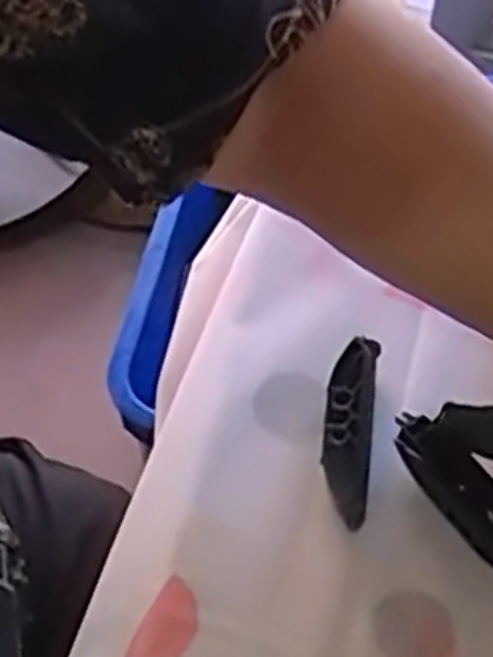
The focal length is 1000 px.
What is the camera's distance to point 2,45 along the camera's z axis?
0.963ft

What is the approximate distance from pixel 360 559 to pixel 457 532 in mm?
39

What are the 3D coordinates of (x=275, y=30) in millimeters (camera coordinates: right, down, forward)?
(9, -87, 306)

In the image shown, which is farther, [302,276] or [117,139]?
[302,276]

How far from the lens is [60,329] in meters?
1.191

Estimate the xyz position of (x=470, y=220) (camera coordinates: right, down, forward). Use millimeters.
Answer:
(74, -35, 328)

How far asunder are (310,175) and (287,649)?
0.168 m

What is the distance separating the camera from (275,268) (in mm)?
432

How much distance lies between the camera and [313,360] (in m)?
0.415

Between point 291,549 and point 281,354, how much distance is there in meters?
0.084

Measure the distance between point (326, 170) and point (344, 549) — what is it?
5.54 inches

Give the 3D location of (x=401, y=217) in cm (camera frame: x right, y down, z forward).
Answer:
(5.3, -3.7, 34.1)

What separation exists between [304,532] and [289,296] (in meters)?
0.104

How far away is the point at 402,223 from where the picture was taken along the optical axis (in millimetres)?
342

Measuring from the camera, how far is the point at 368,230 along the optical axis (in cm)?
35.0

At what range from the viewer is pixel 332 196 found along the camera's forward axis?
350mm

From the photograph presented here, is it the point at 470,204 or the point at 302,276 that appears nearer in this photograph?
the point at 470,204

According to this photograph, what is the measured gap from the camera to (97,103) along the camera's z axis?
329 mm

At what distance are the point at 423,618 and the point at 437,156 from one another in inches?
6.59

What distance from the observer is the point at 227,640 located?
0.354 m

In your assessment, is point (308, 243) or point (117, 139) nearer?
point (117, 139)
